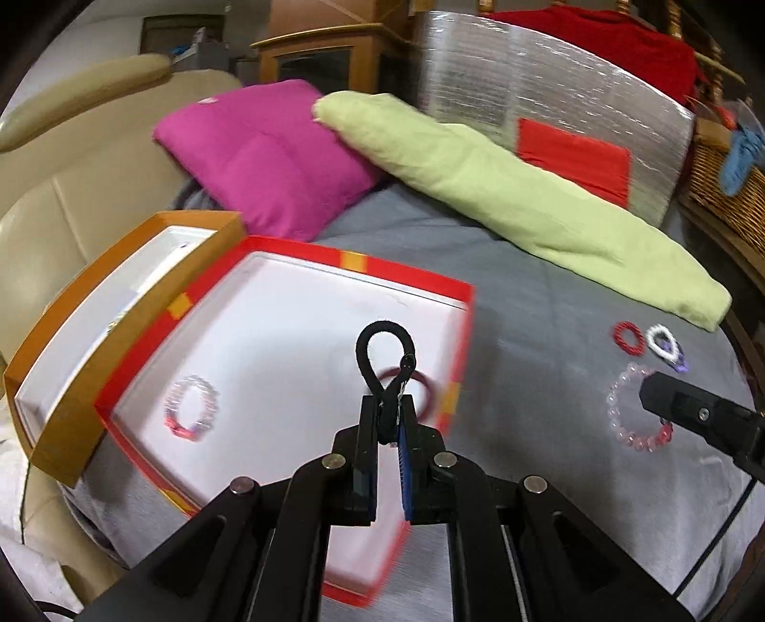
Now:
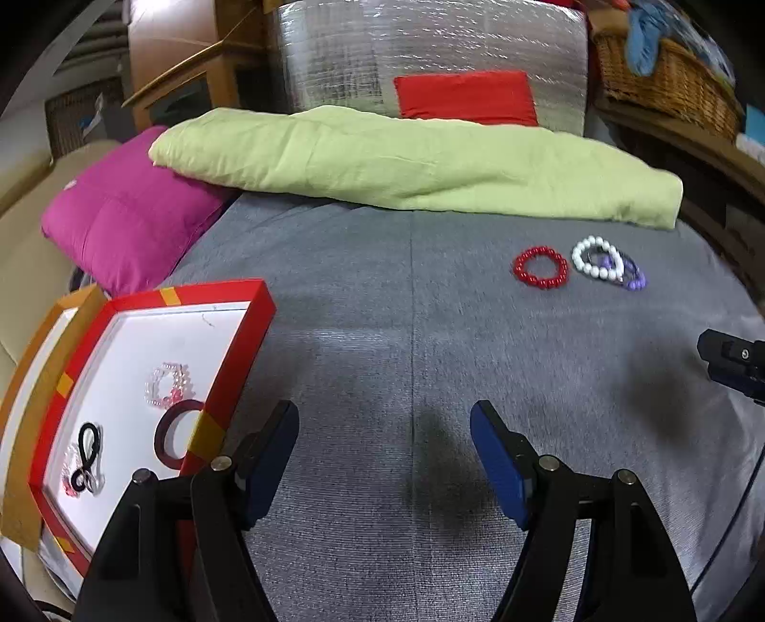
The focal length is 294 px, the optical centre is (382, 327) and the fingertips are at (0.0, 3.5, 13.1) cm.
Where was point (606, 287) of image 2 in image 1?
[664, 365]
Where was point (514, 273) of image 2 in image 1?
[613, 337]
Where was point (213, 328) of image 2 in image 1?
[407, 308]
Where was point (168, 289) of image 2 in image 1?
[355, 254]
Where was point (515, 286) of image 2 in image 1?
[613, 346]
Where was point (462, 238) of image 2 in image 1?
[580, 298]
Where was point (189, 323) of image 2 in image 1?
[370, 293]
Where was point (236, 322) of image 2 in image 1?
[443, 313]
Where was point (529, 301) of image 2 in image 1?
[620, 359]
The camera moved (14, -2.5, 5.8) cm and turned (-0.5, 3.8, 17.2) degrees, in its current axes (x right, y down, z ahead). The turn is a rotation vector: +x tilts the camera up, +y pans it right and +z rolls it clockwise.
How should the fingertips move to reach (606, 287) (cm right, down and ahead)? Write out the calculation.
Match in image 1: (664, 365)
Lens distortion: too large to triangulate
Depth by eye ≈ 21.9 cm
Right of the camera ≈ 21.6 cm
Down from the camera ≈ -3.8 cm
From the fingertips = (right, down, depth) - fingertips = (21.6, -3.8, 21.9) - (0.0, 3.5, 13.1) = (21.6, -7.3, 8.8) cm
If I closed now, would that point be between the fingertips? no
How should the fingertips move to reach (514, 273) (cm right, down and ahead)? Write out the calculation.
Match in image 1: (613, 337)
Lens distortion: too large to triangulate
Depth by eye ≈ 24.4 cm
Right of the camera ≈ 12.0 cm
Down from the camera ≈ -4.9 cm
From the fingertips = (right, down, depth) - fingertips = (12.0, -4.9, 24.4) - (0.0, 3.5, 13.1) = (12.0, -8.4, 11.3) cm
If I closed now, would that point be between the fingertips? no
